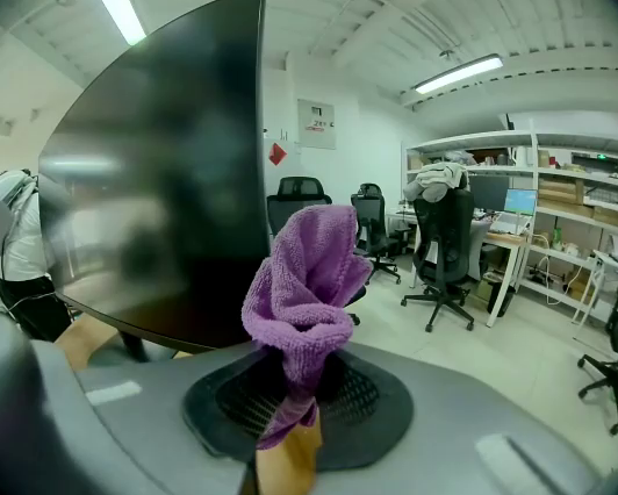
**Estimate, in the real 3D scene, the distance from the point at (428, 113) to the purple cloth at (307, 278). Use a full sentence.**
The distance separating the point at (428, 113) and the purple cloth at (307, 278) is roughly 371.6 centimetres.

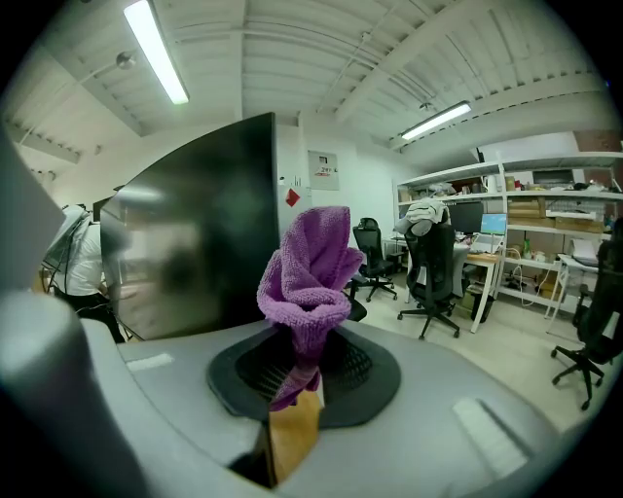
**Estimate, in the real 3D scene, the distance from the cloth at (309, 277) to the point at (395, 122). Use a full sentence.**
The distance separating the cloth at (309, 277) and the point at (395, 122) is roughly 306.4 centimetres.

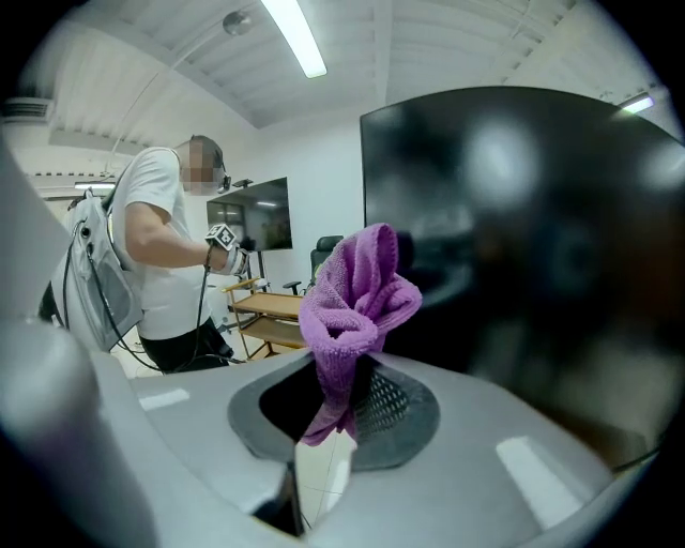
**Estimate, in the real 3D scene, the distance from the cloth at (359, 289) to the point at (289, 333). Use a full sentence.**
The distance separating the cloth at (359, 289) and the point at (289, 333) is roughly 117.8 centimetres.

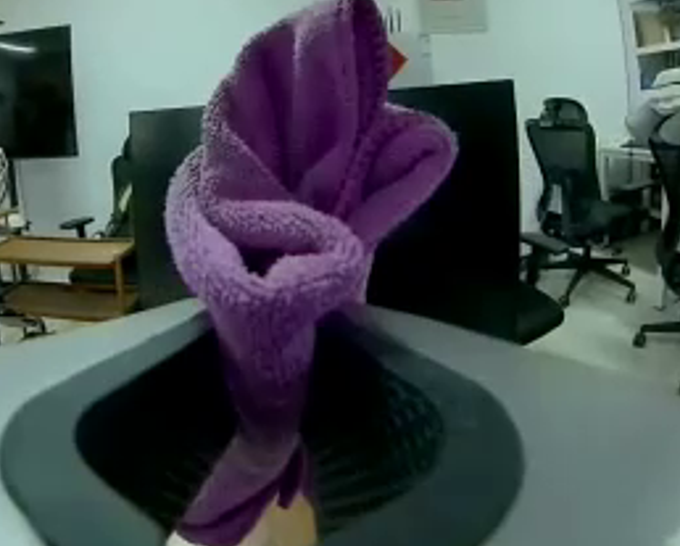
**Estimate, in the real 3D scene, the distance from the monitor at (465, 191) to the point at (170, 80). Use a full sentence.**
The distance separating the monitor at (465, 191) and the point at (170, 80) is roughly 200.3 centimetres.

